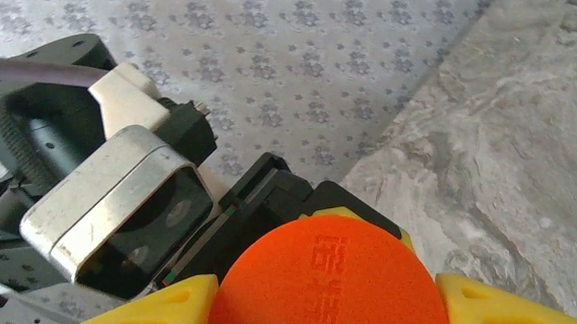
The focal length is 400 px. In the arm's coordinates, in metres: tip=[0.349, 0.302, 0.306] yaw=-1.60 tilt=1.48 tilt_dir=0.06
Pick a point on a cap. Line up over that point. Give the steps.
Cap: at (330, 309)
Where the gripper would land: (325, 297)
Error right in the image ≈ 0.007 m
Error up in the image ≈ -0.010 m
Image right, in the arm's axes = (cos(yaw), sin(yaw)) = (cos(-1.60), sin(-1.60)) = (-0.029, -1.000)
Image up, in the arm's axes = (-sin(yaw), cos(yaw)) = (1.000, -0.029)
Move = error right · image right + error up · image up = 0.007 · (-0.029, -1.000) + (-0.010) · (1.000, -0.029) = (-0.010, -0.007) m
Target = tip + move = (0.349, 0.302) + (-0.010, -0.007) = (0.339, 0.295) m
Length of the move = √((-0.010)² + (-0.007)²) = 0.012 m
Lined up to begin with (within 0.02 m)? 0.012 < 0.02, so yes
